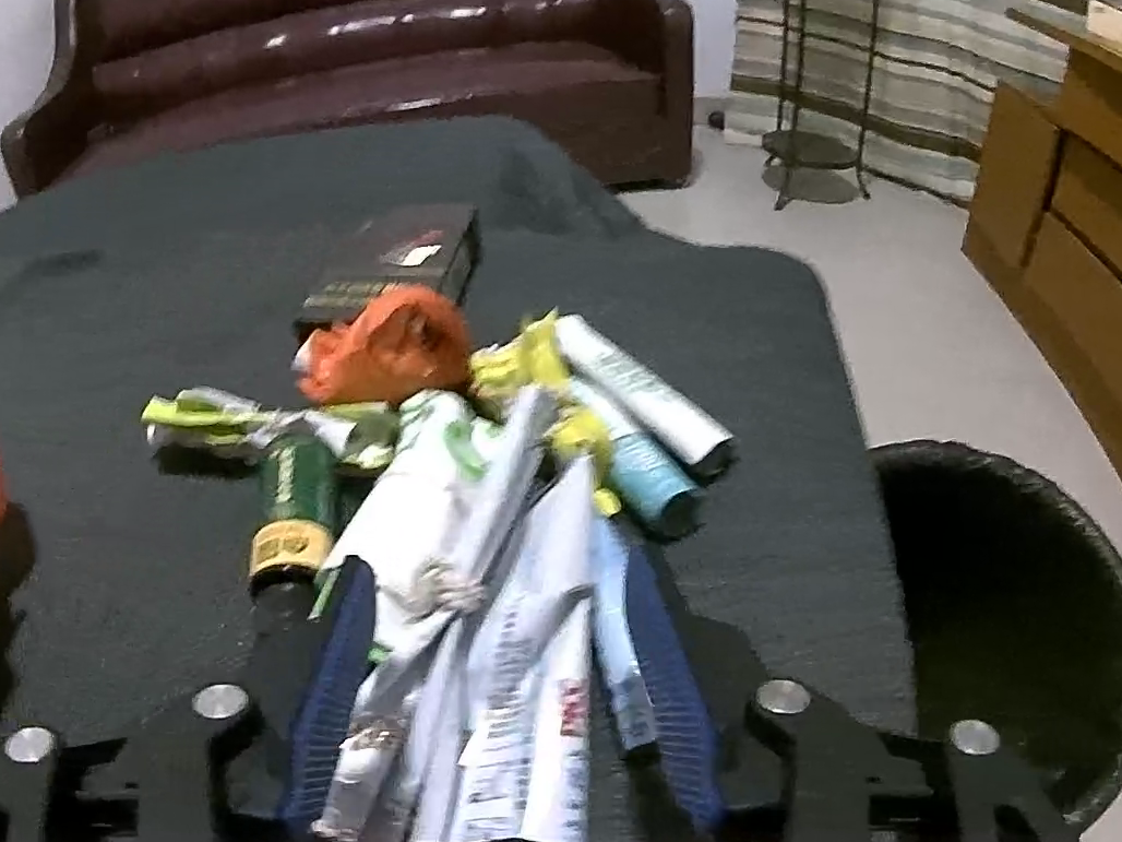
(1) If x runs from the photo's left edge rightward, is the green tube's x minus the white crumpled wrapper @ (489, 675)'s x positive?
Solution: No.
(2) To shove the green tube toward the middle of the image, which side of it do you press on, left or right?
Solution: Left.
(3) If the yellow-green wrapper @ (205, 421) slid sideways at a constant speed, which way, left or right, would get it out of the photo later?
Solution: Right.
